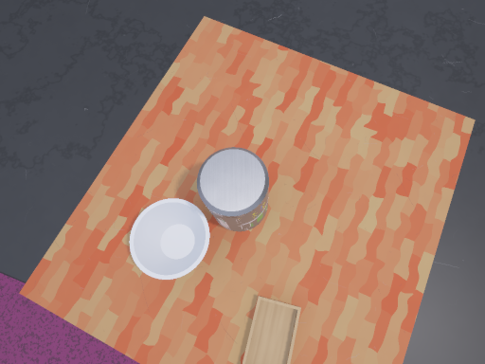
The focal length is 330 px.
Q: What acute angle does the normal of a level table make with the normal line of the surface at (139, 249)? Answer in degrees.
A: 61
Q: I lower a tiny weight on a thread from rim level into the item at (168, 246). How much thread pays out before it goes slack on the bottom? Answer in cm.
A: 4
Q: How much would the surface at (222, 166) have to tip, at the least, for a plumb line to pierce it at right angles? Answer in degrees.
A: 0
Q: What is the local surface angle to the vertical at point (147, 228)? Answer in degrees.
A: 28
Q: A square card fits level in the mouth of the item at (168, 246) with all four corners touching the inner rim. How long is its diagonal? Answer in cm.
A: 8
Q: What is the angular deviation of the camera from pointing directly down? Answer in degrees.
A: 17
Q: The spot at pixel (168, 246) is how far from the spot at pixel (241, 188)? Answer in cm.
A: 15
